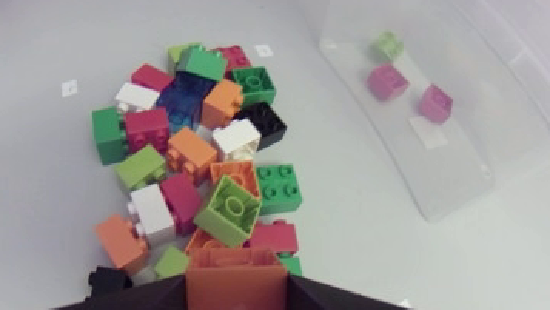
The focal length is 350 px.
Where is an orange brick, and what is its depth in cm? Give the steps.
Pixel: (191, 155)
Edges: (168, 141), (209, 166)
Span in pixels = sqrt((209 - 168)**2 + (166 - 141)**2) = 48 px
Physical span ~ 3.5 cm
Distance from the camera = focal length * physical span / span in pixels = 350 * 3.5 / 48 = 25.5 cm
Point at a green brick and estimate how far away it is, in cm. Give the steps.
Pixel: (227, 216)
Edges: (209, 198), (252, 229)
Span in pixels = sqrt((252 - 209)**2 + (229 - 198)**2) = 53 px
Physical span ~ 3.3 cm
Distance from the camera = focal length * physical span / span in pixels = 350 * 3.3 / 53 = 21.8 cm
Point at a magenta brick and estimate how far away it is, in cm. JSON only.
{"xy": [387, 84], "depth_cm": 27.7}
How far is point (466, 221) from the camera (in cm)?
29.0
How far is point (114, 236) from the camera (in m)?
0.206
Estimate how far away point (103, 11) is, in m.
0.347
